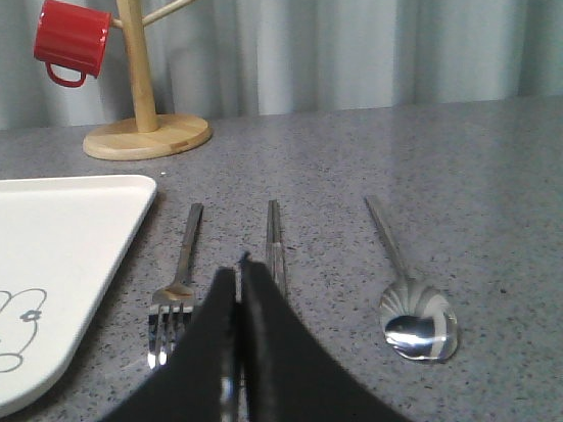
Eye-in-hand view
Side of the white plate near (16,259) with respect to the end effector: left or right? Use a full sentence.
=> In this image, the white plate near (16,259) sits on the gripper's left.
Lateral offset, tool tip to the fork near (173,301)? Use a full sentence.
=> To be in line with the fork near (173,301), the fingertips should slide 1.4 in left.
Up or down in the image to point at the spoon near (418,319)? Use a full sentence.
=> Pointing the TCP at the spoon near (418,319) means moving it in the image down.
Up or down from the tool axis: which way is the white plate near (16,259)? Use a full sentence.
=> In the gripper's frame, pointing straight at the white plate near (16,259) requires the gripper to move down.
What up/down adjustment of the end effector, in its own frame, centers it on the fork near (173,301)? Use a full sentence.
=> In the gripper's frame, the vertical correction needed to align with the fork near (173,301) is 3.5 in down.
